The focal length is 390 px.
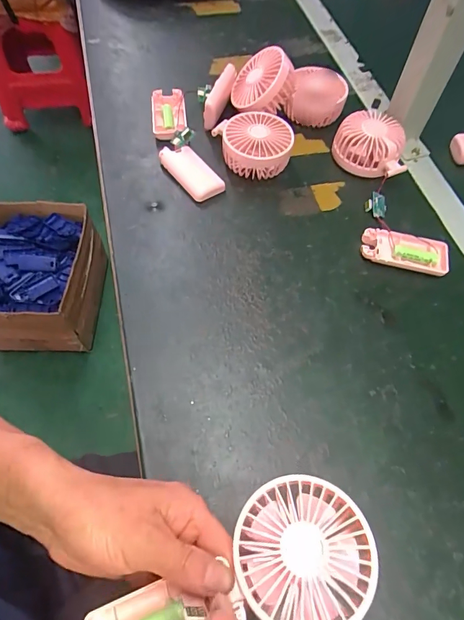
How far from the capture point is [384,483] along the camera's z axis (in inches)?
12.87

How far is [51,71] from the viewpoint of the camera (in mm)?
1513

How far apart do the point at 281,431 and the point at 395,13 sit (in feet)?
4.417

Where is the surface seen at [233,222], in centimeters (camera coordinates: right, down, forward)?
(0.2, -10.3, 45.3)

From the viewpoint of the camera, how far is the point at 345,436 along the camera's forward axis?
0.346m

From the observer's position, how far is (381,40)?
4.049ft

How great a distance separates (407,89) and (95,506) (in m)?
0.570

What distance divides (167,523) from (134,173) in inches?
15.52

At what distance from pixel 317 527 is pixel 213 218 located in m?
0.332

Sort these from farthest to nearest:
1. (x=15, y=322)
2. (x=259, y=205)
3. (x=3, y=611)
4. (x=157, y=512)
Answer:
(x=15, y=322) > (x=259, y=205) > (x=3, y=611) > (x=157, y=512)

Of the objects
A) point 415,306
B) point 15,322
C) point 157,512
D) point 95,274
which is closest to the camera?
point 157,512

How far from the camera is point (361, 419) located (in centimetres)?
35.4

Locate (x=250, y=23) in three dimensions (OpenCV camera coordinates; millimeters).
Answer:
(33, -521, 705)

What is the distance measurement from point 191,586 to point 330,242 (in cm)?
35.9

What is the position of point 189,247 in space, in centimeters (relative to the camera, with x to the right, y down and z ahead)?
(-4.8, -7.0, 43.6)

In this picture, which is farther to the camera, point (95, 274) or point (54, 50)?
point (54, 50)

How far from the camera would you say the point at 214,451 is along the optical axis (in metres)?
0.336

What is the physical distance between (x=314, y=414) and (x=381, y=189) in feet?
1.001

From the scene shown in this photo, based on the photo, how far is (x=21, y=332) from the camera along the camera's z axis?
979 mm

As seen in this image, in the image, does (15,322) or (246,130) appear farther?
(15,322)

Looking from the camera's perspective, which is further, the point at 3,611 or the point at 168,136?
the point at 168,136

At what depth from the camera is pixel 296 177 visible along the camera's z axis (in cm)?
50.4

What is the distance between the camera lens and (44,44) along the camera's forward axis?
4.668 feet
